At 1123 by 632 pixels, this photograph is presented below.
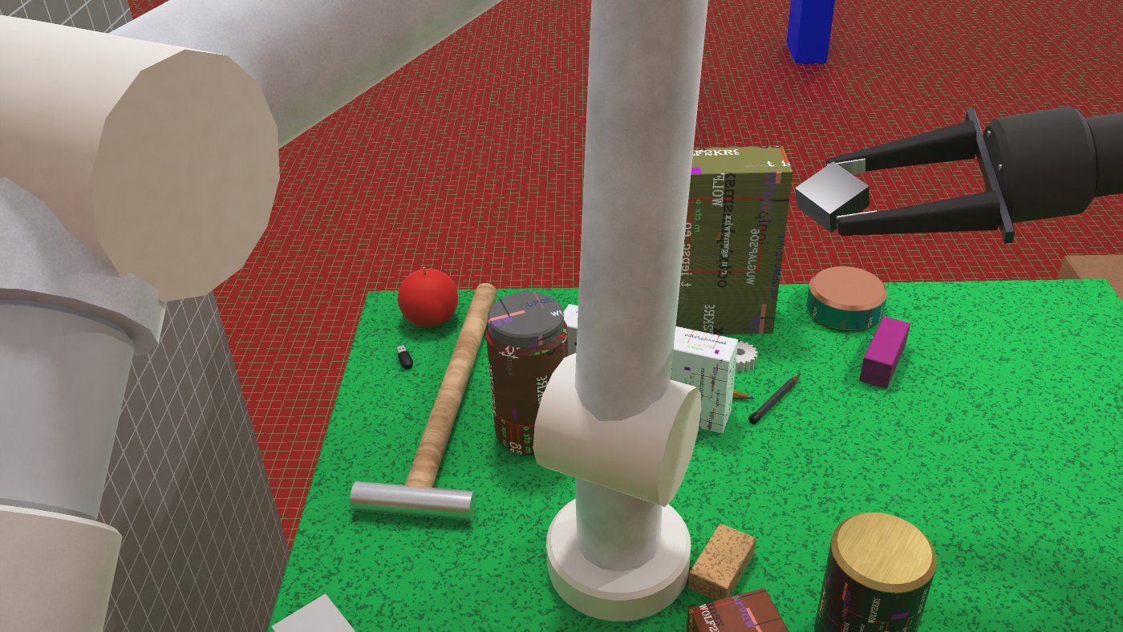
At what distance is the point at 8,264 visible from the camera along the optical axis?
325 mm

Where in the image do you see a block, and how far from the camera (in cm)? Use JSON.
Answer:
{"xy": [885, 352], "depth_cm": 101.9}

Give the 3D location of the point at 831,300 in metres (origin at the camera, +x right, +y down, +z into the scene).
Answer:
(0.296, -0.017, 1.089)

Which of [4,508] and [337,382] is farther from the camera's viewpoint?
[337,382]

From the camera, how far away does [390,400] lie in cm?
103.1

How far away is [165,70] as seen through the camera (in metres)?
0.34

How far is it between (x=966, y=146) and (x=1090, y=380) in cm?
42.1

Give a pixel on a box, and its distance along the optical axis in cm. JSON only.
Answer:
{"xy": [722, 563], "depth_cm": 82.2}

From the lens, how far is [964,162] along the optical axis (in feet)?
9.55

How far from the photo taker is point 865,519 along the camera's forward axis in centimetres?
74.0

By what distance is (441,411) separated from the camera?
97.7 cm

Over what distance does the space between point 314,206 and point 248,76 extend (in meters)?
2.53

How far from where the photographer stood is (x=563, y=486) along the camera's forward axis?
926 mm

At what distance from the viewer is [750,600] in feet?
2.56

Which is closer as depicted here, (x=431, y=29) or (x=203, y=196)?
(x=203, y=196)

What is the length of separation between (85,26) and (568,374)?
56.8cm

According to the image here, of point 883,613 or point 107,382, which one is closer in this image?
point 107,382

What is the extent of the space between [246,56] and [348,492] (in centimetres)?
61.6

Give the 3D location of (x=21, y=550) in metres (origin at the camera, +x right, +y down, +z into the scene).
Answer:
(-0.162, 0.070, 0.298)
